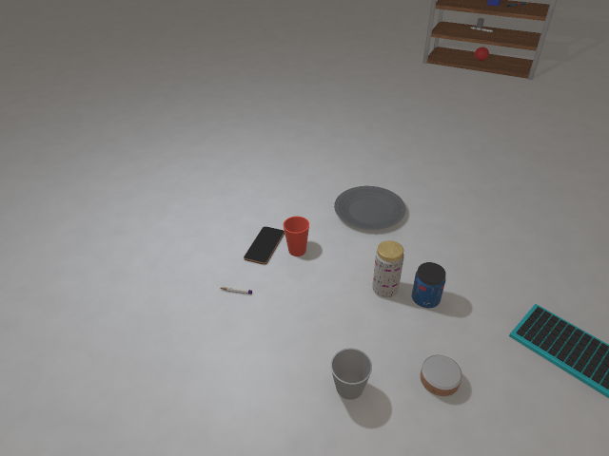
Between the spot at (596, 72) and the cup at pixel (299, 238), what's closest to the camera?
the cup at pixel (299, 238)
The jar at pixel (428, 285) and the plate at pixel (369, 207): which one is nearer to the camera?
the jar
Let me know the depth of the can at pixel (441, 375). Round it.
1.0 m
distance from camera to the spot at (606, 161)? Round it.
1.7 m
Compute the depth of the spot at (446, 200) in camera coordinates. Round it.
1.5 m
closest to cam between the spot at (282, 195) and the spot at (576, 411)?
the spot at (576, 411)
